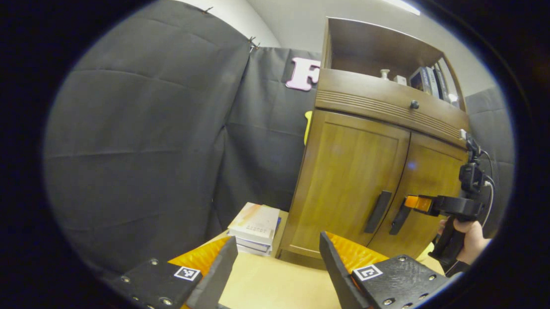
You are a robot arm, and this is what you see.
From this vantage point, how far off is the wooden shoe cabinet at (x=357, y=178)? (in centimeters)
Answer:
Approx. 37.7 centimeters
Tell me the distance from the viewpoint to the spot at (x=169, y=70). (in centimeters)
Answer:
Approx. 48.9 centimeters
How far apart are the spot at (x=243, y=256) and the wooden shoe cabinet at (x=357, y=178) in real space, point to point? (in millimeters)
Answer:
Approx. 520 millimeters
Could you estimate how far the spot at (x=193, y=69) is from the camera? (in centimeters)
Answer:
Approx. 60.9 centimeters
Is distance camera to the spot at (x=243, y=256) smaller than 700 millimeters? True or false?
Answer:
True
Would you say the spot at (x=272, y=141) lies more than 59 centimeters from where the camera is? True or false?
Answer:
True
